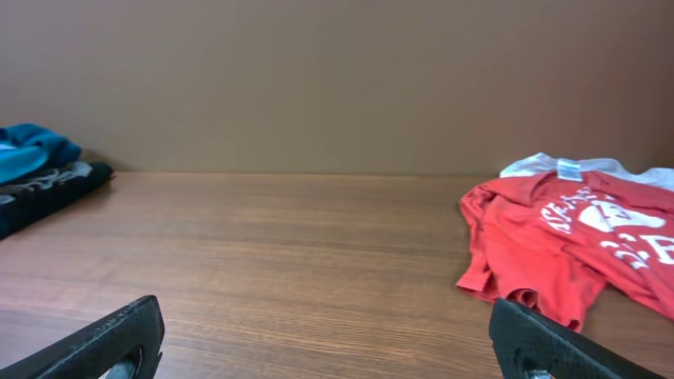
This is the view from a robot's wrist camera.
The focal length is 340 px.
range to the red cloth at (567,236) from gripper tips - 40.4 cm
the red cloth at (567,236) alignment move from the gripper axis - right: 26.9 cm / down: 14.3 cm
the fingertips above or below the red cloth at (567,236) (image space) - below
